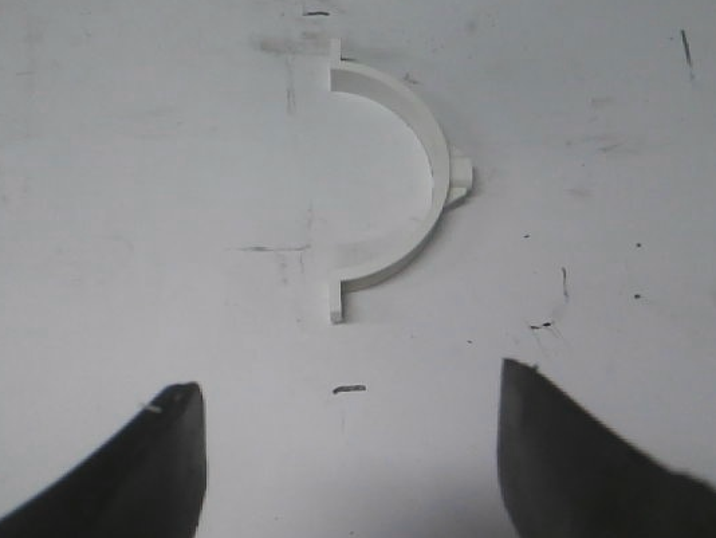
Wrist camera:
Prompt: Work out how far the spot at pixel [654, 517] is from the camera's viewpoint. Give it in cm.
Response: approximately 7.3 cm

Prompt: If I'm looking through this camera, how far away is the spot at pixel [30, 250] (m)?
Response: approximately 0.330 m

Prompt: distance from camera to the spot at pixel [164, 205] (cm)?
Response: approximately 34.0 cm

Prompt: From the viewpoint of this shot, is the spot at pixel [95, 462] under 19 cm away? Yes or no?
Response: yes

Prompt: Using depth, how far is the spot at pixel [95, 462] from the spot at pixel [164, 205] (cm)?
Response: approximately 26.8 cm

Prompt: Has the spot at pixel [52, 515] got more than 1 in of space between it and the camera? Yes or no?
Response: yes

